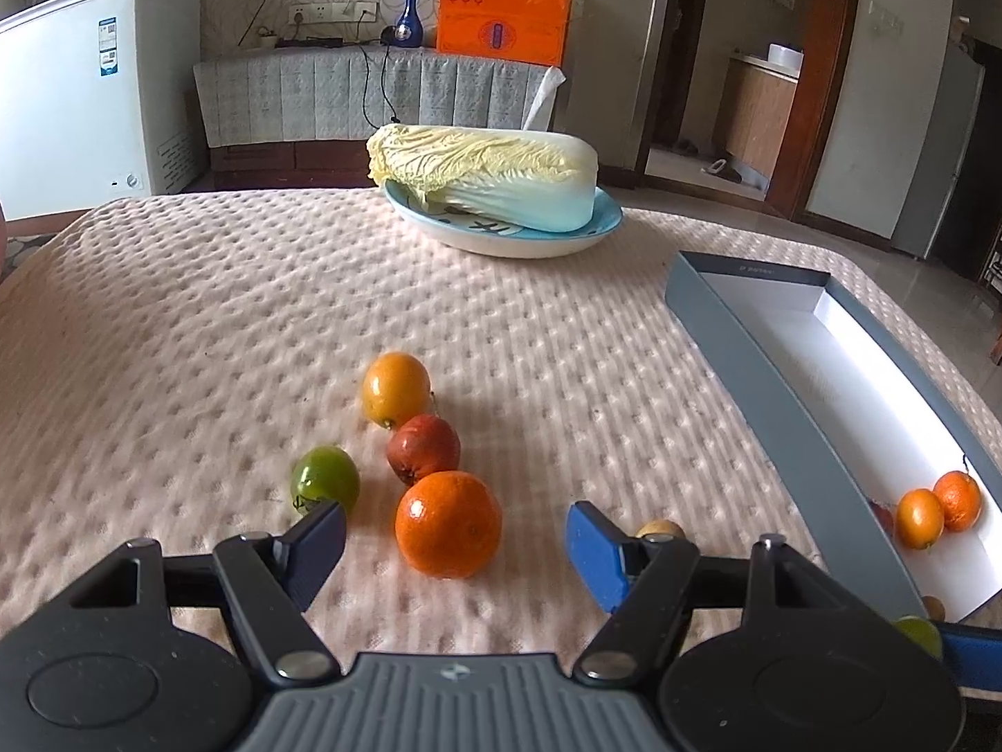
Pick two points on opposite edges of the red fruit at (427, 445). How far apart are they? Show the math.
Physical size ≈ 3.0 cm
Endpoints: (387, 460), (457, 435)
Apparent size = sqrt((457 - 387)^2 + (460 - 435)^2) = 74 px
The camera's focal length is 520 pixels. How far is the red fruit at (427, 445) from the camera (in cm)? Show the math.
Depth = focal length * physical size / apparent size = 520 * 3.0 / 74 = 21.1 cm
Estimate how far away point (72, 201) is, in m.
1.344
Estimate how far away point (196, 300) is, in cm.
31.1
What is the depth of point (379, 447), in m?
0.234
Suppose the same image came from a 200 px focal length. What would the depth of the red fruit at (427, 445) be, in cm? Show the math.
Depth = focal length * physical size / apparent size = 200 * 3.0 / 74 = 8.1 cm
